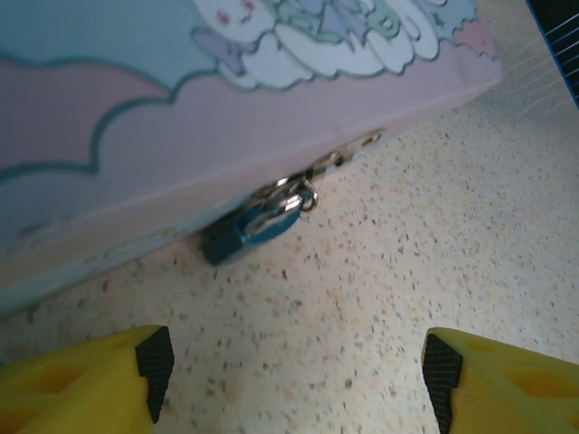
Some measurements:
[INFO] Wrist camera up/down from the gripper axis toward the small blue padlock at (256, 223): up
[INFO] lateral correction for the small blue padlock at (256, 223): left
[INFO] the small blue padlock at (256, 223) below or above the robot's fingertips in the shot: above
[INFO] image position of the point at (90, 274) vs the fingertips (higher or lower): higher
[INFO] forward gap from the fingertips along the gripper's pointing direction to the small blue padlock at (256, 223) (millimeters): 16
